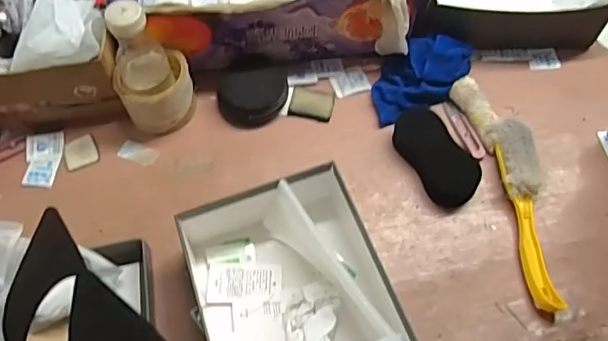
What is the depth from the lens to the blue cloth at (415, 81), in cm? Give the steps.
Edges: (371, 95), (472, 50)
Real size across the line of sight ≈ 15.2 cm
Apparent size = √((472 − 371)² + (95 − 50)²) = 111 px
Focal length ≈ 520 px
Depth = focal length × real size / apparent size = 520 × 15.2 / 111 = 71.2 cm
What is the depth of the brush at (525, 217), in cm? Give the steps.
Edges: (506, 118), (554, 317)
Real size across the line of sight ≈ 24.0 cm
Apparent size = √((554 − 506)² + (317 − 118)²) = 205 px
Depth = focal length × real size / apparent size = 520 × 24.0 / 205 = 60.9 cm
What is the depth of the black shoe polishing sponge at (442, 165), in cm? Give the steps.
Edges: (399, 116), (472, 198)
Real size across the line of sight ≈ 13.8 cm
Apparent size = √((472 − 399)² + (198 − 116)²) = 110 px
Depth = focal length × real size / apparent size = 520 × 13.8 / 110 = 65.2 cm
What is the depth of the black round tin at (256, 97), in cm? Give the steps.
Edges: (216, 96), (288, 96)
Real size across the line of sight ≈ 9.5 cm
Apparent size = 288 − 216 = 72 px
Depth = focal length × real size / apparent size = 520 × 9.5 / 72 = 68.6 cm
